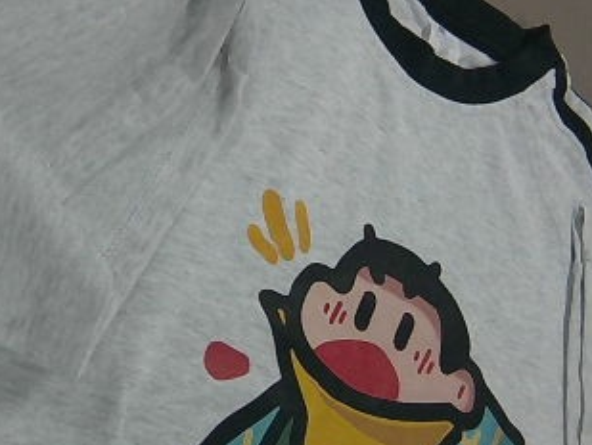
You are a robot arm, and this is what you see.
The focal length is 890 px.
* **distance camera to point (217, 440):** 36.2 centimeters
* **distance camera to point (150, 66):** 36.5 centimeters
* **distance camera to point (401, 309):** 44.5 centimeters
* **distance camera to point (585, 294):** 54.8 centimeters
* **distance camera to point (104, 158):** 34.6 centimeters
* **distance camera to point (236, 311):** 37.8 centimeters
